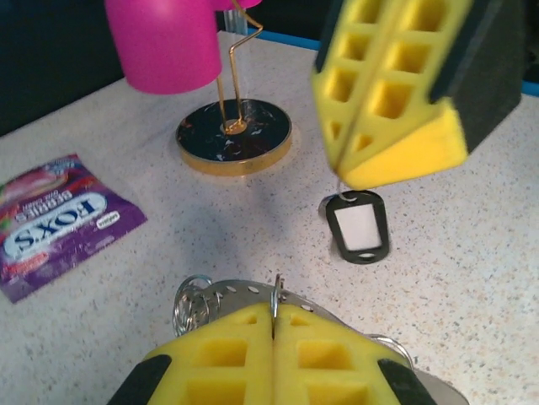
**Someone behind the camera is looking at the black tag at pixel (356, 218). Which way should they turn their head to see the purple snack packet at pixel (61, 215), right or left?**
left

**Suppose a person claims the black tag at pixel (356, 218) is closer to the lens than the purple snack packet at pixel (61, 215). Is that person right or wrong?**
right

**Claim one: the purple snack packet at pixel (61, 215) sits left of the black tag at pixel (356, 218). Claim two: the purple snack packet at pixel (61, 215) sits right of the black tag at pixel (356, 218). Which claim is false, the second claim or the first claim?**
the second claim

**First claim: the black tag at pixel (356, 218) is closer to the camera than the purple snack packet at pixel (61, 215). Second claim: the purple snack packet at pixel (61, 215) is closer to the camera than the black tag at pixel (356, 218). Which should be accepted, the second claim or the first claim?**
the first claim

